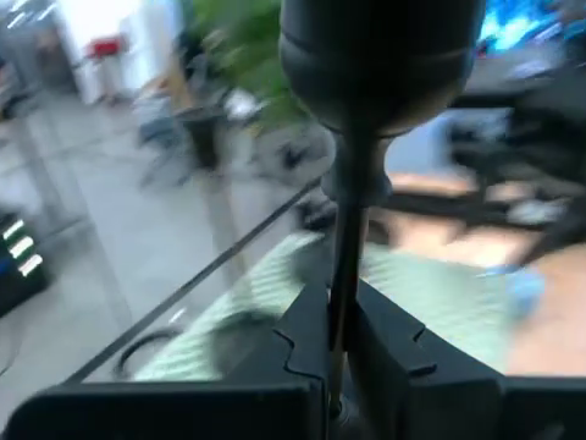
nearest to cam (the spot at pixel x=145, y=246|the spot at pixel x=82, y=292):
spot at pixel x=82, y=292
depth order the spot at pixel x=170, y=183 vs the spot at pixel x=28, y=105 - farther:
spot at pixel x=170, y=183
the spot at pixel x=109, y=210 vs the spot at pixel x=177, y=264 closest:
spot at pixel x=177, y=264
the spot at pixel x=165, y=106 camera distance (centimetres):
344
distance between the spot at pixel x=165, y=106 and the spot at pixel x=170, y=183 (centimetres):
69
